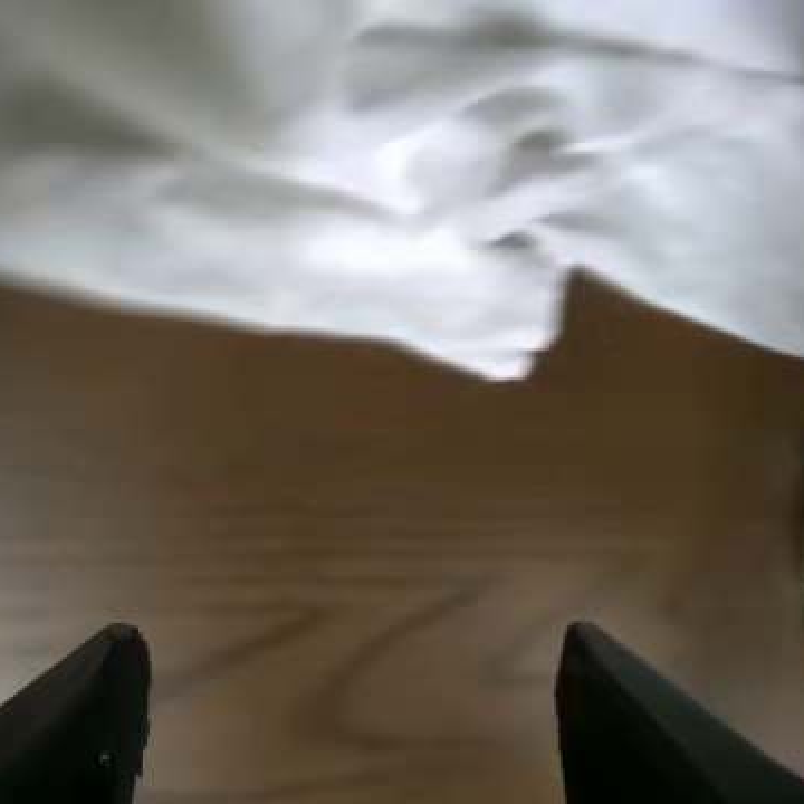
- how far in front of the tool tip is the white fabric @ [351, 168], along the approach
A. 0.095 metres
B. 0.177 metres
C. 0.051 metres
D. 0.027 metres
- B.
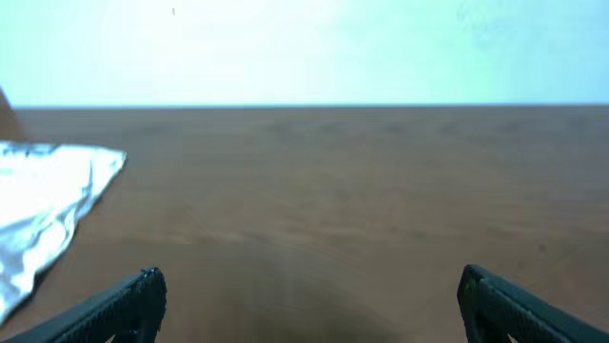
- how far in front of the tool tip is the wrinkled cloth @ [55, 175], along the approach
A. 0.257 metres
B. 0.540 metres
- A.
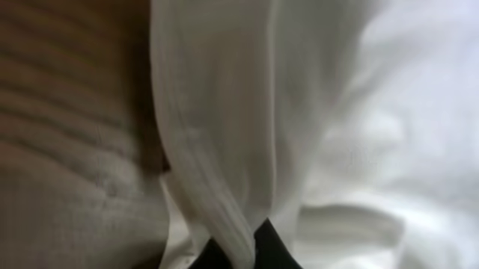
- how far in front of the tool tip is the white fabric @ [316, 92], along the approach
A. 0.053 metres
B. 0.014 metres
C. 0.027 metres
D. 0.007 metres
- A.
